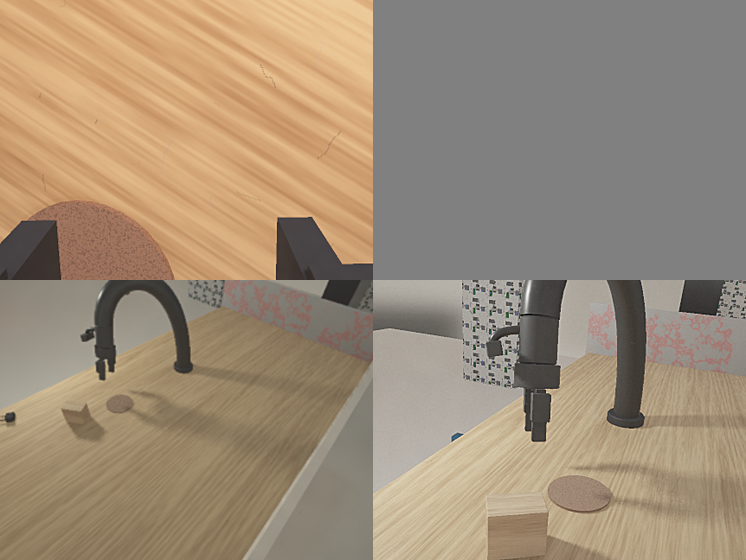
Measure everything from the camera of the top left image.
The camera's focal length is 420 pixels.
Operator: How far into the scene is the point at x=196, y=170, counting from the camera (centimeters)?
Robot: 21 centimeters
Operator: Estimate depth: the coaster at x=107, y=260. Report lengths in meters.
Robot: 0.22 meters
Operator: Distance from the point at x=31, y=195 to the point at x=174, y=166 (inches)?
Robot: 3 inches
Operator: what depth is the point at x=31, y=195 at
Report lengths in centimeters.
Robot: 23 centimeters
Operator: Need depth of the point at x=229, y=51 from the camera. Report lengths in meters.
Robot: 0.19 meters
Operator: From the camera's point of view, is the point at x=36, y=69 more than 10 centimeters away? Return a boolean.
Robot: true
